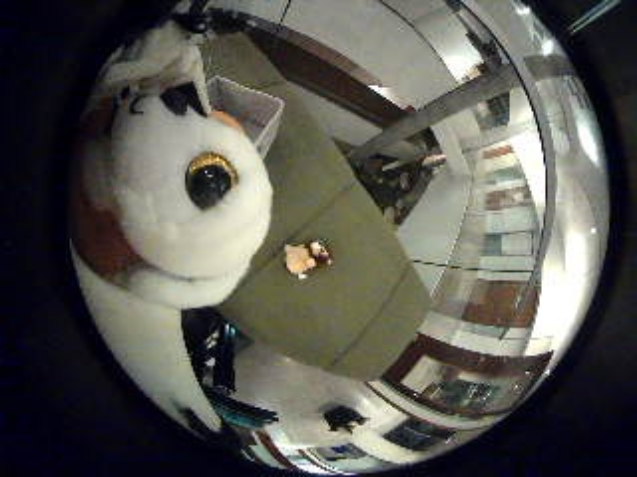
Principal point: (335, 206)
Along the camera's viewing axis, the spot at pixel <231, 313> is thirty-five centimetres out.
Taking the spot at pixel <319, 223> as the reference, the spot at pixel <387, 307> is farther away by eleven centimetres.
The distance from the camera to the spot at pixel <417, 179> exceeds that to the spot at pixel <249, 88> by four hundred ninety-seven centimetres.
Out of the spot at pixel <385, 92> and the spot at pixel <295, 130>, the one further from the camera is the spot at pixel <385, 92>.
